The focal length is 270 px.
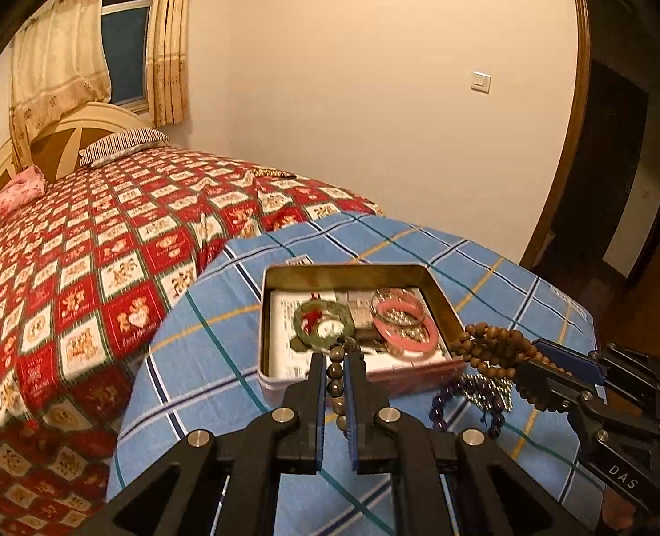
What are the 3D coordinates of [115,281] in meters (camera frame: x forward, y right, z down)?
(0.327, -0.330, 0.012)

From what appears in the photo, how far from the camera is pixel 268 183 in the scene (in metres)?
0.67

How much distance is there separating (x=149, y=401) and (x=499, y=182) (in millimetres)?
1404

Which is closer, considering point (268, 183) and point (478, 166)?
point (268, 183)

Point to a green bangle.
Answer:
[322,324]

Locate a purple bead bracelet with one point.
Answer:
[440, 404]

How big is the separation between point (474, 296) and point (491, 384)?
0.15 meters

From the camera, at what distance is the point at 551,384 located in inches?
3.97

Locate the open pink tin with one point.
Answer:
[356,273]

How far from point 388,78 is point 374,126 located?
0.968 ft

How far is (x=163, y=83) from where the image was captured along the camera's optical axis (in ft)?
4.59

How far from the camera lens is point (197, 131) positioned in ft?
6.40

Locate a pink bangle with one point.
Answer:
[404, 333]

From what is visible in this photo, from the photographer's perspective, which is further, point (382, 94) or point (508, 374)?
point (382, 94)

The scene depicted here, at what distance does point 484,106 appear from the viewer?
941mm

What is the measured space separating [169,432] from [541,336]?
45.0cm

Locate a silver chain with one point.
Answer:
(484,389)

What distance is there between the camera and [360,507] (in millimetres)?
144

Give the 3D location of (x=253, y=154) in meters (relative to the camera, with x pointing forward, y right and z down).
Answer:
(2.061, -0.623, -0.945)

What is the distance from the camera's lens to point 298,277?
0.32 m

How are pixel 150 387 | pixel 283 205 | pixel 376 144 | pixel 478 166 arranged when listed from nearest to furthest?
pixel 150 387 → pixel 283 205 → pixel 478 166 → pixel 376 144

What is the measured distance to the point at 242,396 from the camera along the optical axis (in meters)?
0.22
